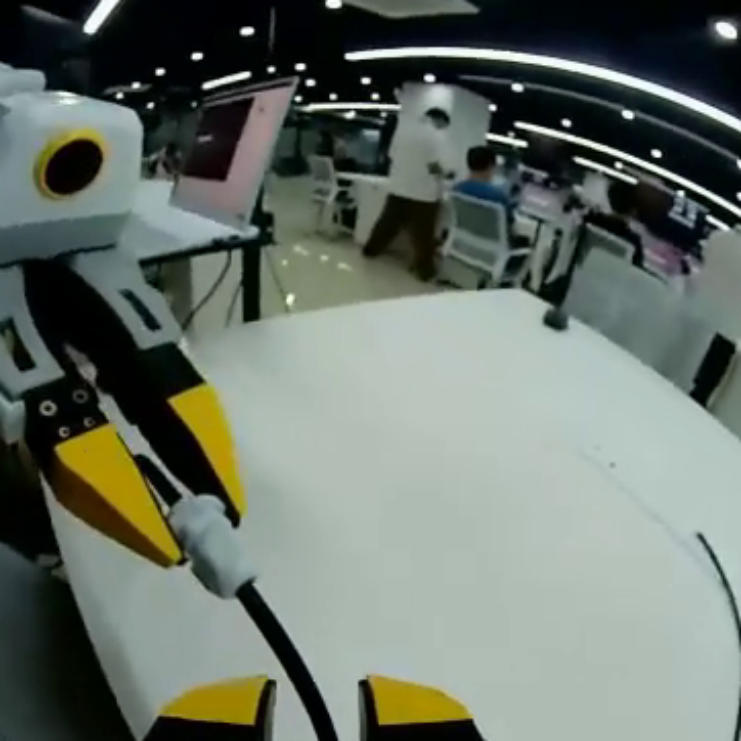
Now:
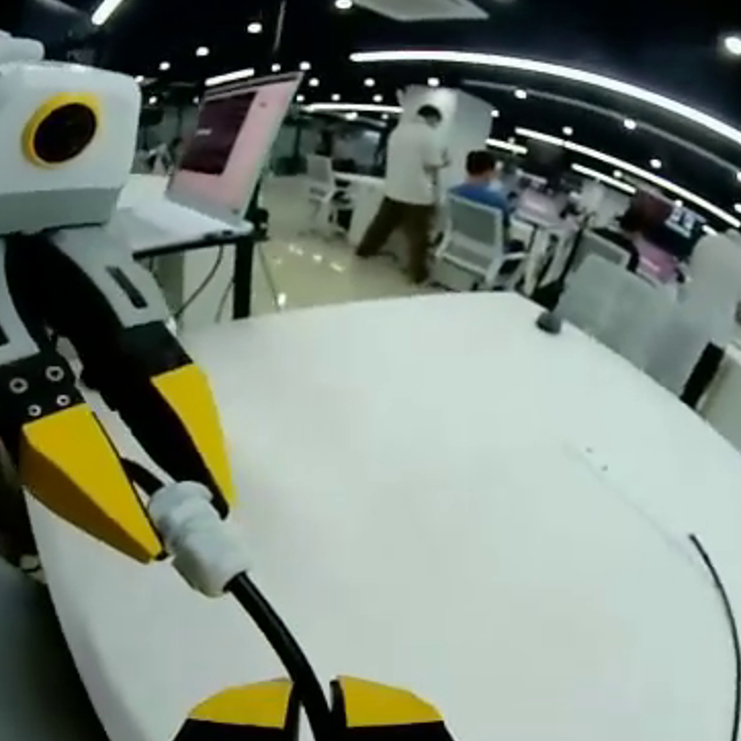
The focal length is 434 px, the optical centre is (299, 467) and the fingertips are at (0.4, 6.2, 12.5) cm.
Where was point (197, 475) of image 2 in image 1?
[211, 489]
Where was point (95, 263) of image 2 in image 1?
[109, 285]
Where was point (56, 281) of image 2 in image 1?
[73, 304]
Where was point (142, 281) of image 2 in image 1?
[154, 303]
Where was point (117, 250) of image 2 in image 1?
[128, 269]
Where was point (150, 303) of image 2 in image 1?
[163, 326]
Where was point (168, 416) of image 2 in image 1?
[184, 434]
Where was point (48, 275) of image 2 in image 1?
[65, 298]
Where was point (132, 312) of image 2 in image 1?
[146, 334]
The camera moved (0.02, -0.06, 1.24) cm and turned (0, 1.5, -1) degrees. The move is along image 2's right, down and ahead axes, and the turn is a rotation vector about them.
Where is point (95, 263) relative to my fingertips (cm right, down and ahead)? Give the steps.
Match in image 1: (109, 285)
Lens distortion: too large to triangulate
Estimated depth ≈ 13.4 cm
Right of the camera ≈ -7.5 cm
Down from the camera ≈ -7.5 cm
From the fingertips = (right, down, depth) − fingertips = (-7.5, -7.5, 13.4) − (0.4, 6.2, 12.5) = (-7.9, -13.7, 0.9) cm
Would closing now pinch that exact spot? no
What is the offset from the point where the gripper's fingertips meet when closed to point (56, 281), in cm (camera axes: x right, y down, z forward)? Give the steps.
Match in image 1: (73, 304)
Lens distortion: too large to triangulate
Estimated depth ≈ 13.2 cm
Right of the camera ≈ -9.1 cm
Down from the camera ≈ -6.9 cm
From the fingertips = (right, down, depth) − fingertips = (-9.1, -6.9, 13.2) − (0.4, 6.2, 12.5) = (-9.5, -13.1, 0.7) cm
Would closing now pinch that exact spot? no
